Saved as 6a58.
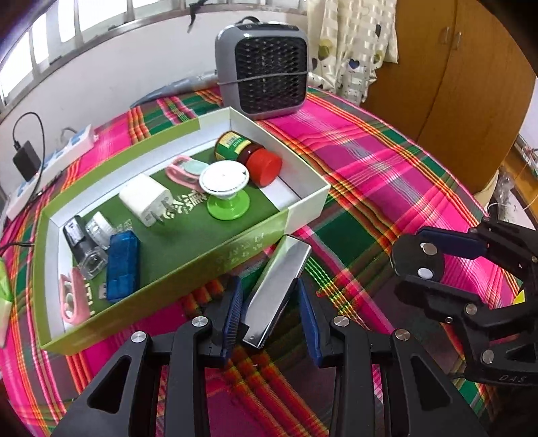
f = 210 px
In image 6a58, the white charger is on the left.
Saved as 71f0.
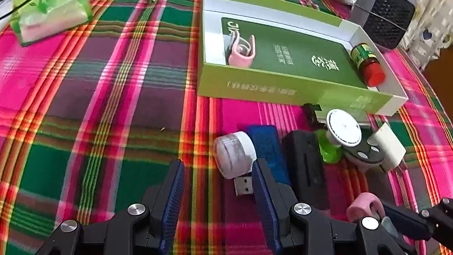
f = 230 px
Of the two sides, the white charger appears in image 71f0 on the right.
